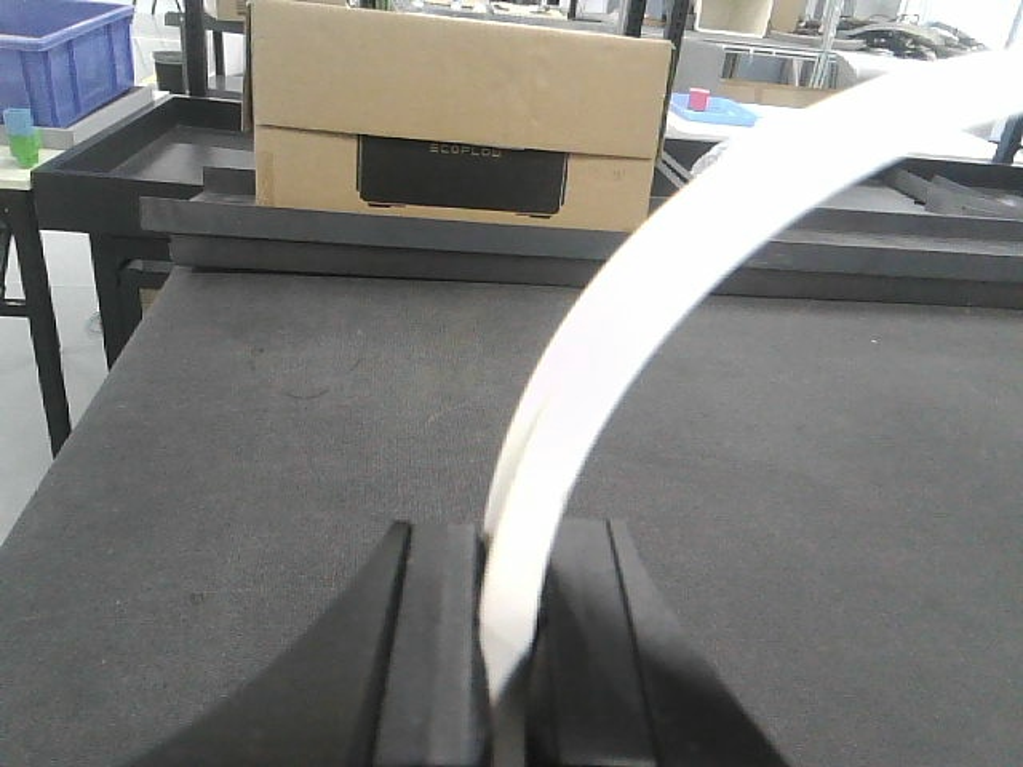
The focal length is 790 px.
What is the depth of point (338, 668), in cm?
7.3
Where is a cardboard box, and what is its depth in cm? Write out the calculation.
Pixel: (456, 112)
Edges: (254, 100), (658, 141)
Span in the image = √((658 − 254)² + (141 − 100)²) = 406 px
Physical span ≈ 45.0 cm
Depth = focal length × physical span ÷ span in the image = 790 × 45.0 ÷ 406 = 87.6 cm
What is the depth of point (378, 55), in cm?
83.3
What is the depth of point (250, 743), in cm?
6.2
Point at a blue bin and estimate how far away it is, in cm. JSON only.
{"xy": [64, 56], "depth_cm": 128.7}
